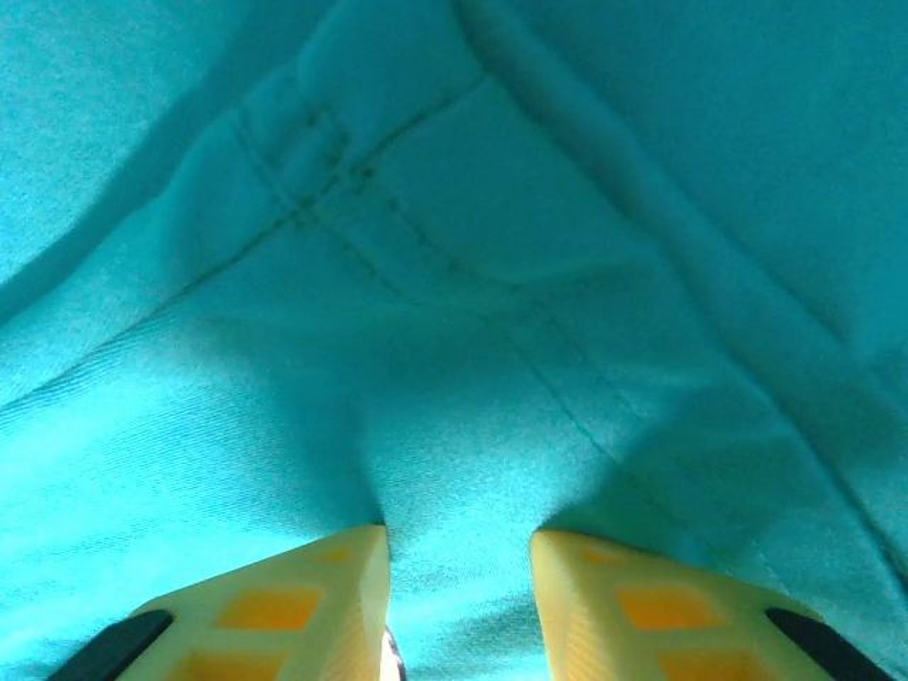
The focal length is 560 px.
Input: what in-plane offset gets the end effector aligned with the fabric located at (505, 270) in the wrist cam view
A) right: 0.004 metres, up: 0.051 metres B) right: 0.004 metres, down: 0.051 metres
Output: A
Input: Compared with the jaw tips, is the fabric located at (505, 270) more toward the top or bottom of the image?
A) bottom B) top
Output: B
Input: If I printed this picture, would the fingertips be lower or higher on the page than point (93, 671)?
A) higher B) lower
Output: A
